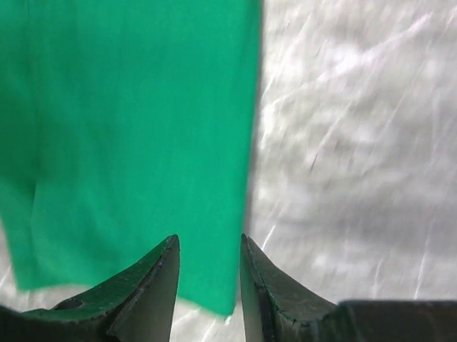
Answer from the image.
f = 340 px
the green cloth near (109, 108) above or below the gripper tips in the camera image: above
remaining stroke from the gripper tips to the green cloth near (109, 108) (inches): 4
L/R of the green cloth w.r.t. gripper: left
